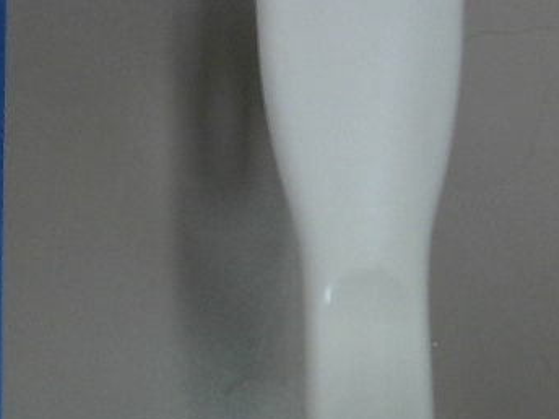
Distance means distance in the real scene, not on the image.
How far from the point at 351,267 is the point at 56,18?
22.2cm

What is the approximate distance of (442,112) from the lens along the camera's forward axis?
0.13 m

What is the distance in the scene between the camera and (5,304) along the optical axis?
332 millimetres

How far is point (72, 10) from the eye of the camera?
30.2 centimetres

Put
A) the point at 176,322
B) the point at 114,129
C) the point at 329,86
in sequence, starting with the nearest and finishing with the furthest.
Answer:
the point at 329,86 → the point at 114,129 → the point at 176,322

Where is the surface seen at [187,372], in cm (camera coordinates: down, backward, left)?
(7.3, -34.4, 4.1)

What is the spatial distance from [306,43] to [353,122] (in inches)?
0.60

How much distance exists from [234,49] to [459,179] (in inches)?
4.44

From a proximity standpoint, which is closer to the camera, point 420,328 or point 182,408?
point 420,328

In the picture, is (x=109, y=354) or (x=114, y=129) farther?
(x=109, y=354)

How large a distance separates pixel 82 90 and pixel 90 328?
0.10 metres

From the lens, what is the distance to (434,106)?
12.6 centimetres

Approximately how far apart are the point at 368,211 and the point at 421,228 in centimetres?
1.1

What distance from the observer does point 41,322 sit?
33.4cm

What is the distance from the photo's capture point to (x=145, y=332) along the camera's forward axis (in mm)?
338

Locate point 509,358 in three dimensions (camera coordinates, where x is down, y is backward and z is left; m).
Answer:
(0.069, -0.351, -0.107)

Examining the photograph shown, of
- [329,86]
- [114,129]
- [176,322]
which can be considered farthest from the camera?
[176,322]

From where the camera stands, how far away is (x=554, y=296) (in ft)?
1.13

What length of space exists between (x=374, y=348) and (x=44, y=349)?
0.801 ft

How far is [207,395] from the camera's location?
347 mm

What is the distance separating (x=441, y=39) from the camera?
12.5 cm

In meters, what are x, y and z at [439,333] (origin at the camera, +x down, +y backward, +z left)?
(0.057, -0.346, -0.073)

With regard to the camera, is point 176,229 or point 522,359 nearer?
point 176,229
